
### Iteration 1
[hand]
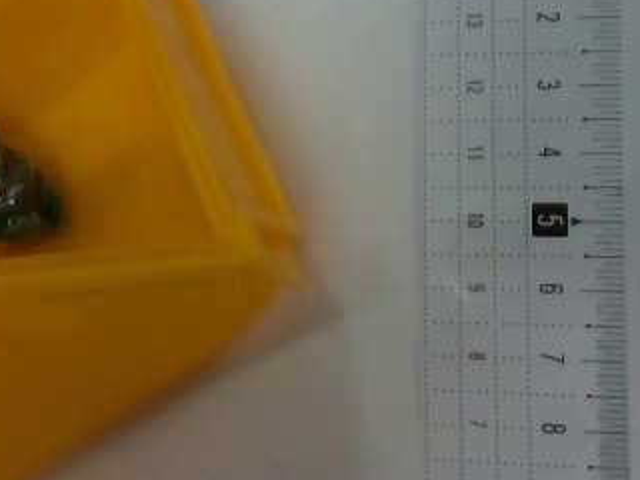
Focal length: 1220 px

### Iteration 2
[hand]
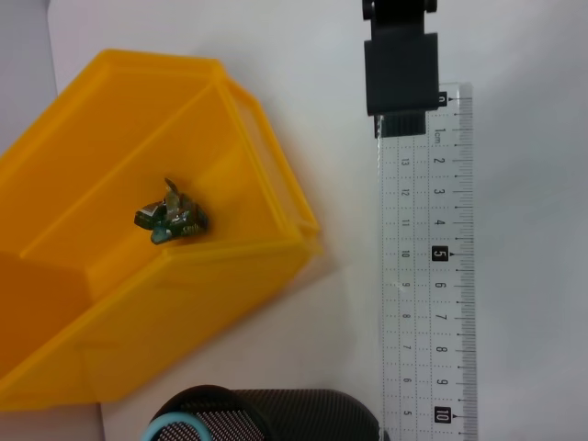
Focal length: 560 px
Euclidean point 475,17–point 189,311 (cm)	23
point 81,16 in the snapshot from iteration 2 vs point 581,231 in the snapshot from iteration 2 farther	point 81,16 in the snapshot from iteration 2
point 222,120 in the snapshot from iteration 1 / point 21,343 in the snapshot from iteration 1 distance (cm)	9
